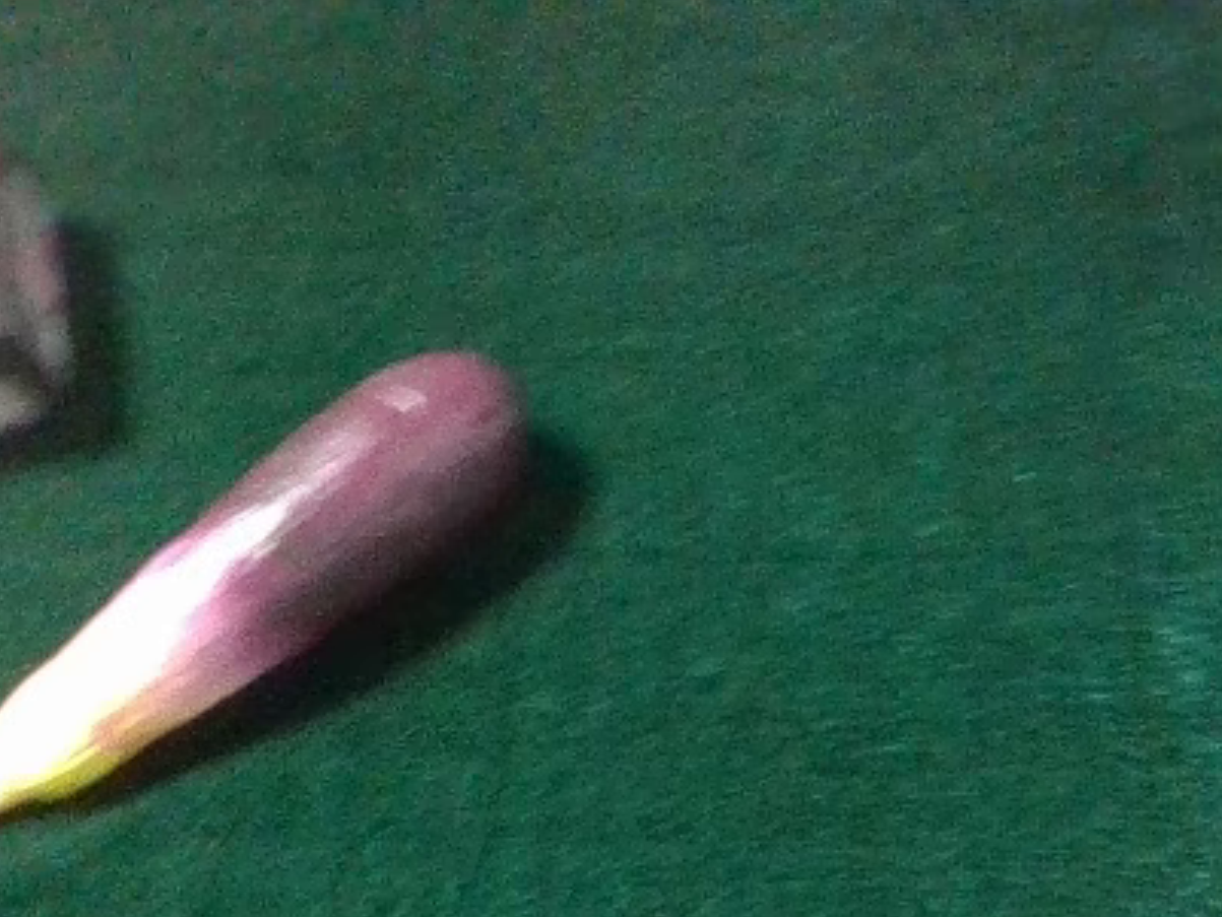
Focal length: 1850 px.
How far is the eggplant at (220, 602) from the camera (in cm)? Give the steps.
Physical size: about 3.8 cm
Edges: (174, 541), (269, 668)
Size in the image = sqrt((269 - 174)^2 + (668 - 541)^2) = 159 px
Depth = focal length * physical size / size in the image = 1850 * 3.8 / 159 = 44.2 cm
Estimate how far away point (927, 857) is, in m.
0.45
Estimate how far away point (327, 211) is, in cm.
54.9
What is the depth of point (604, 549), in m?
0.49
